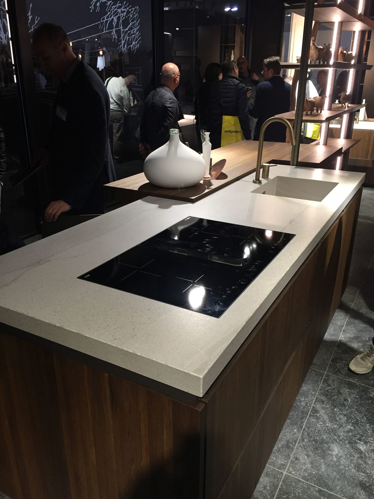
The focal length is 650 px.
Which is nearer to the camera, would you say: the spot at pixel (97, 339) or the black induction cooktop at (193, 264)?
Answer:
spot at pixel (97, 339)
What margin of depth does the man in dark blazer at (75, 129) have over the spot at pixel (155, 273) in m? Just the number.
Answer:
0.97
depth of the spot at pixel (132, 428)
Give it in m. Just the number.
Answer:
1.94
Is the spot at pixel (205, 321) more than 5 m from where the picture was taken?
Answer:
No
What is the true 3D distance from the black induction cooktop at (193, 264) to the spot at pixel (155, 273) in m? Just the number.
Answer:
0.14
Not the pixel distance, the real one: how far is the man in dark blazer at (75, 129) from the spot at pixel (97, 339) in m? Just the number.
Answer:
1.49
